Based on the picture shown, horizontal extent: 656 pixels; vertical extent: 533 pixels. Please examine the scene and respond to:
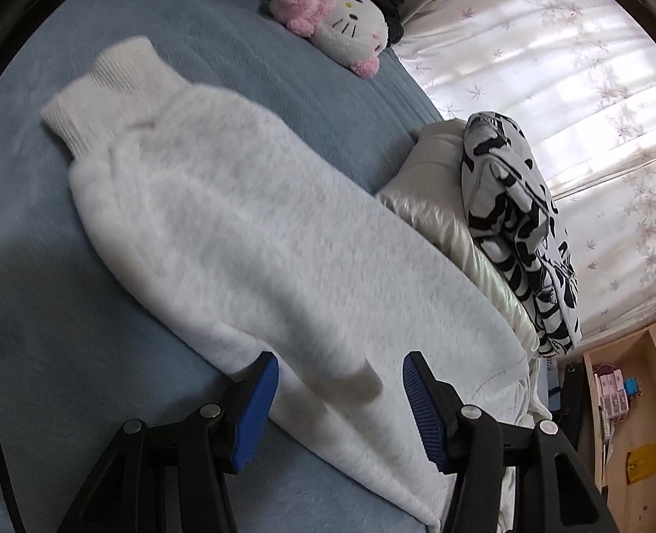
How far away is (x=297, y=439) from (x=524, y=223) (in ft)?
0.73

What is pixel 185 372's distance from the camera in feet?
0.27

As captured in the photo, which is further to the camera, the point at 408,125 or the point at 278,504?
the point at 408,125

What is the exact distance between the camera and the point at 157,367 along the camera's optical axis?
0.246 ft

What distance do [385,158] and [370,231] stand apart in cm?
16.4

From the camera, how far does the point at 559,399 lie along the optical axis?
937 mm

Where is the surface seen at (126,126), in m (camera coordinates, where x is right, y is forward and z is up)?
(-0.089, 0.088, 0.065)

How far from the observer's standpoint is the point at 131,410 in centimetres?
6.2

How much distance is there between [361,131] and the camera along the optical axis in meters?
0.27

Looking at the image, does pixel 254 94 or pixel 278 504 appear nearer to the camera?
pixel 278 504

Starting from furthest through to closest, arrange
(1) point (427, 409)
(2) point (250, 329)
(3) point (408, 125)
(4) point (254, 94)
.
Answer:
(3) point (408, 125) > (4) point (254, 94) > (2) point (250, 329) > (1) point (427, 409)

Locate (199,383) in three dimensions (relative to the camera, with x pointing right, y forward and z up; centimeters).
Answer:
(-4.6, 8.4, -4.0)

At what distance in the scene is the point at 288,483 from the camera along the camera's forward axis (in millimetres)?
86

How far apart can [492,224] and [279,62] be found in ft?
0.79

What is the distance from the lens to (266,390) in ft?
0.30

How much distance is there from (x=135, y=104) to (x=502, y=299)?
0.29m

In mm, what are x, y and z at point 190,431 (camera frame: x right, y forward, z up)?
(-37, 58, -43)

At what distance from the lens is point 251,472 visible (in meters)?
0.08

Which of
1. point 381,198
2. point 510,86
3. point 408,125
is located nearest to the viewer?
point 381,198

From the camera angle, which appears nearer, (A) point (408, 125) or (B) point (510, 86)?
(A) point (408, 125)

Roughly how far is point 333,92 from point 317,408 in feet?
0.98

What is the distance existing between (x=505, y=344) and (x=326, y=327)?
0.19m

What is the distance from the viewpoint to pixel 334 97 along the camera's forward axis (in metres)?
0.26
